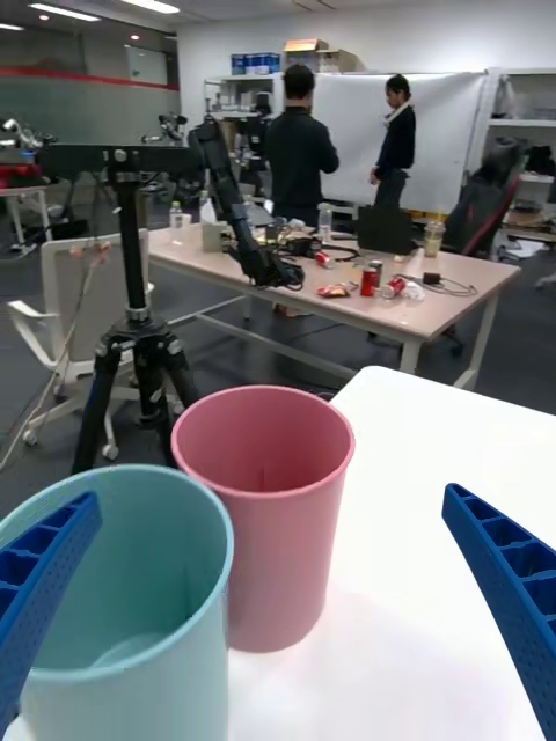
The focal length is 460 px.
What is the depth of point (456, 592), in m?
0.518
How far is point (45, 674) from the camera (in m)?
0.229
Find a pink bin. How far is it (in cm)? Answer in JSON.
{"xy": [265, 511], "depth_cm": 35.0}
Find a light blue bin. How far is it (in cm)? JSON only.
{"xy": [129, 626], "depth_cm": 42.5}
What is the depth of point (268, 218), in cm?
275.2
